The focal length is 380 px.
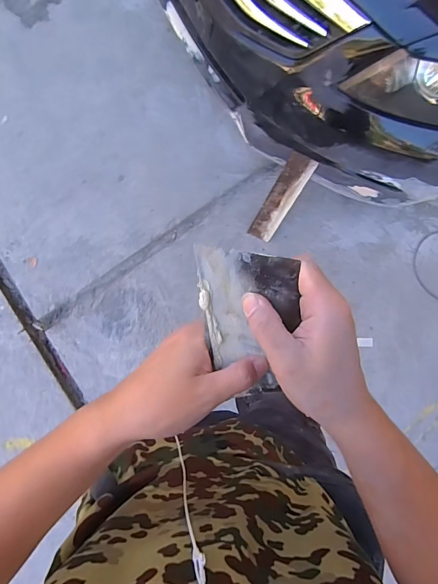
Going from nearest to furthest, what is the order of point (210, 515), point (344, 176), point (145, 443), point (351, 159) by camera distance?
1. point (210, 515)
2. point (145, 443)
3. point (351, 159)
4. point (344, 176)

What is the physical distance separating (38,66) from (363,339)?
1516mm

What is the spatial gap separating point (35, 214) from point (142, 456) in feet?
3.566

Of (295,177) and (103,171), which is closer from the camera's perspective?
(295,177)

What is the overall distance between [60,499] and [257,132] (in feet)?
3.646

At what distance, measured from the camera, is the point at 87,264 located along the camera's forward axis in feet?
4.312

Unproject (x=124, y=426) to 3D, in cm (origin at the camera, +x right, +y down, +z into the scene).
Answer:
(-6.7, 9.5, 27.0)

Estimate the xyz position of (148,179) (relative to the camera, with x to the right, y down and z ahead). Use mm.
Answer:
(-250, -400, 1356)

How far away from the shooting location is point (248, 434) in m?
0.527

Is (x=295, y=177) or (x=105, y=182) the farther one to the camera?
(x=105, y=182)

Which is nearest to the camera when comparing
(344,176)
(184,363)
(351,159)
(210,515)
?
(184,363)

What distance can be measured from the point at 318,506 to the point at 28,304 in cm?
118.5

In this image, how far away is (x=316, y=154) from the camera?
1.089 metres

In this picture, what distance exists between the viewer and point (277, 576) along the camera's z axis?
298 mm

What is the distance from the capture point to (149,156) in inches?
53.44

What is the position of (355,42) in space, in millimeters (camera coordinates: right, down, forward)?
(292, -534, 817)

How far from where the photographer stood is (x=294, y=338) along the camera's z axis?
275 mm

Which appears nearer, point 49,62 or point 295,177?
point 295,177

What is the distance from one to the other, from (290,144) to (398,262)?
2.236 feet

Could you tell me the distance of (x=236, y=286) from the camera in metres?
0.287

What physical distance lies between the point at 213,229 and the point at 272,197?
0.250 metres

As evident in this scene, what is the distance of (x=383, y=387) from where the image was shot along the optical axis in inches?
54.96

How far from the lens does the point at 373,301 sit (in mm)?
1443
